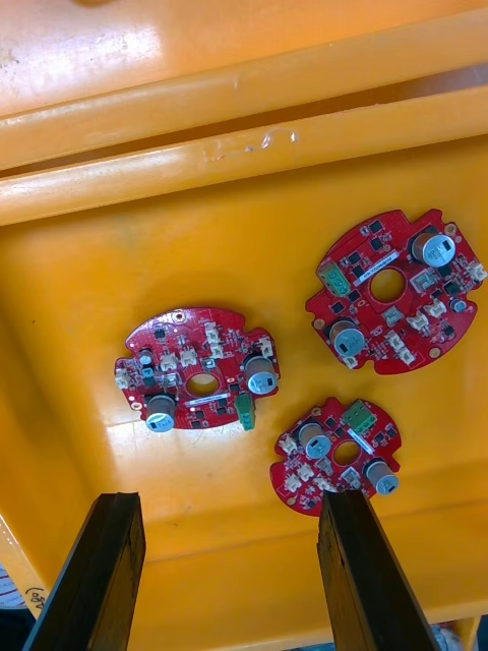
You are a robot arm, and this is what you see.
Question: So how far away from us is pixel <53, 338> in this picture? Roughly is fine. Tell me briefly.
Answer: That's 23cm.

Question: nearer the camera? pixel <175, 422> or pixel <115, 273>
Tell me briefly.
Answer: Closer: pixel <115, 273>

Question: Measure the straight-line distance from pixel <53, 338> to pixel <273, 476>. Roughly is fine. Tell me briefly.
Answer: Roughly 16cm in a straight line.

